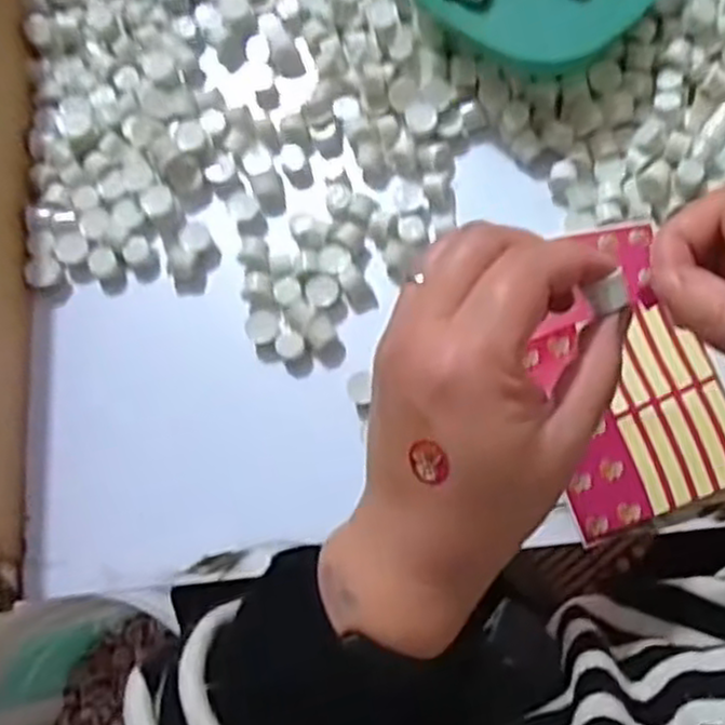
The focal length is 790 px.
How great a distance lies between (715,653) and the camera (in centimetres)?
25.9

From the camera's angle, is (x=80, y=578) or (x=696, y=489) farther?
(x=80, y=578)

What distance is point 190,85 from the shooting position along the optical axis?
1.616 feet

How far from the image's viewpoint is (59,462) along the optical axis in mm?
436

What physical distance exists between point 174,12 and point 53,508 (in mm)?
290

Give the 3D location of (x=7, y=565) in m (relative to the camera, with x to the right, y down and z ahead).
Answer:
(-0.165, 0.099, 0.413)

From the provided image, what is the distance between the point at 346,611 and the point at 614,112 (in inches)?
12.24

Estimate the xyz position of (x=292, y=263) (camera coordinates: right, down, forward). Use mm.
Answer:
(-33, -53, 440)

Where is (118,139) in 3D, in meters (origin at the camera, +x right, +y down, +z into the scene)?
(-0.130, -0.123, 0.472)

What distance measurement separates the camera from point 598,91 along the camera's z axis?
0.423m

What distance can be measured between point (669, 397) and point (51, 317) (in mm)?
330

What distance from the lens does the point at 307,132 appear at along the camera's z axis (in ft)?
1.514

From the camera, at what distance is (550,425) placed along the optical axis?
0.239 m

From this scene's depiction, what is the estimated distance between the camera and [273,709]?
262mm

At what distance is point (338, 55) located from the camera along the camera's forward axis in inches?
18.44

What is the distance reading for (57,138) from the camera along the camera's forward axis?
0.476 meters

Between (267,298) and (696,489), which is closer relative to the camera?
(696,489)

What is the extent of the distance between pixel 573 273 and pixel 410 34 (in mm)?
261

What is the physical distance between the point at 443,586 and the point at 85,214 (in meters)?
0.316

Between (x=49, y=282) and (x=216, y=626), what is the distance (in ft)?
0.813
